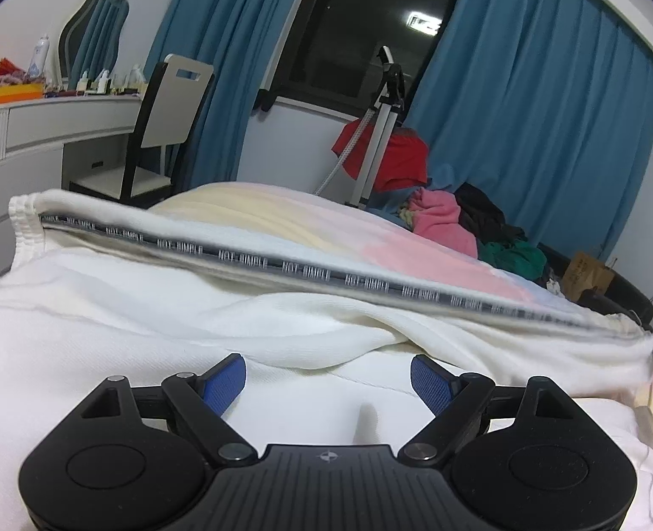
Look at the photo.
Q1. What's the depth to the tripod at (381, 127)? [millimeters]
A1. The tripod at (381, 127) sits about 1065 millimeters away.

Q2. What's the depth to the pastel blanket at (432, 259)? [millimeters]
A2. The pastel blanket at (432, 259) sits about 546 millimeters away.

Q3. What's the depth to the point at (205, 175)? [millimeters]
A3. The point at (205, 175) sits about 1698 millimeters away.

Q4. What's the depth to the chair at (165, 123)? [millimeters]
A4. The chair at (165, 123) sits about 1035 millimeters away.

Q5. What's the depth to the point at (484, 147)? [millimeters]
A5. The point at (484, 147) sits about 1504 millimeters away.

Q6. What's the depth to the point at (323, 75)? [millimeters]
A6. The point at (323, 75) sits about 1604 millimeters away.

